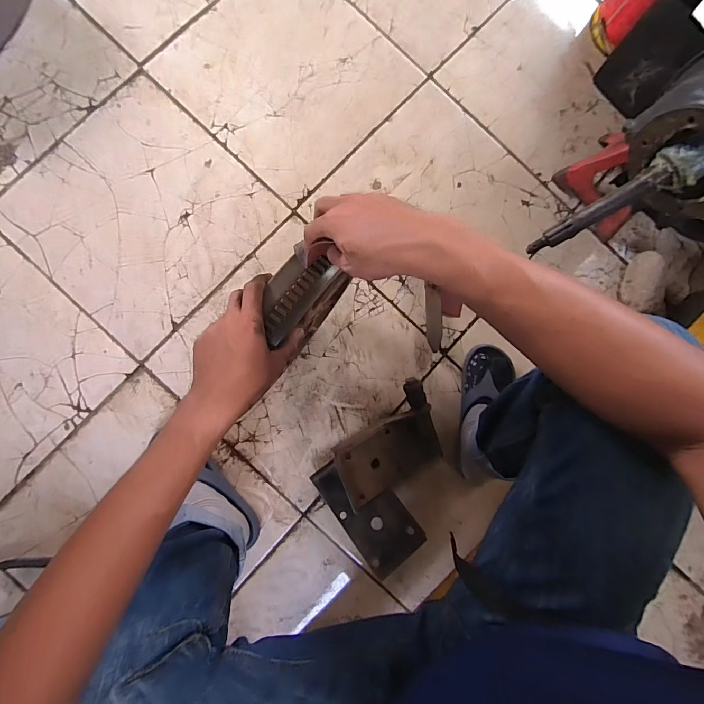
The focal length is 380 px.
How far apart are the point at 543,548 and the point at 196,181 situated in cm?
80.3

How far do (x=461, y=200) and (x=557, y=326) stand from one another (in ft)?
1.955

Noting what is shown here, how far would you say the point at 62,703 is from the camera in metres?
0.208

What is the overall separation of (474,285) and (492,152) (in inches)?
25.87

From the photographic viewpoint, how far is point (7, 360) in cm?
68.1

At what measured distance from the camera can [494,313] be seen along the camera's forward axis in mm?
283

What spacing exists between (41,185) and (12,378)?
36.3 cm

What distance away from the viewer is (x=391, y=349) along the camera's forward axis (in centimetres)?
74.0

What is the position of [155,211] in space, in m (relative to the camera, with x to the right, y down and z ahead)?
(-0.377, -0.268, 0.723)

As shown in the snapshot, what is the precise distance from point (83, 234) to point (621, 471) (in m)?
0.885

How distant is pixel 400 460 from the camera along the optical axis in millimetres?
698

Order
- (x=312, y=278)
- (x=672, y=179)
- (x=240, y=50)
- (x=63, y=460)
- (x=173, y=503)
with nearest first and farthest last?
(x=173, y=503) → (x=312, y=278) → (x=672, y=179) → (x=63, y=460) → (x=240, y=50)

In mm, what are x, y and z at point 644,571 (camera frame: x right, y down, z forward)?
(263, 197, 340)

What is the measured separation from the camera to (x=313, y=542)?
2.260 ft

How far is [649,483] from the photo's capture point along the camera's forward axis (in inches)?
11.53

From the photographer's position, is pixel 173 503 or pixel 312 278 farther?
pixel 312 278

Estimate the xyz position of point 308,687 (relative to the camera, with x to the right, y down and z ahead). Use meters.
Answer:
(-0.036, 0.277, 0.312)

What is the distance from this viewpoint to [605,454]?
1.042 feet

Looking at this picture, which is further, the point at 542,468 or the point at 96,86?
the point at 96,86

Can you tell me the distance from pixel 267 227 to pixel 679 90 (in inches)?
24.67

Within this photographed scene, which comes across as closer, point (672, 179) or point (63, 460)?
point (672, 179)

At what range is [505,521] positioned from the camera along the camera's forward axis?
434mm

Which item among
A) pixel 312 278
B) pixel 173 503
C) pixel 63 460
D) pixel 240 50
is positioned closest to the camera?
pixel 173 503
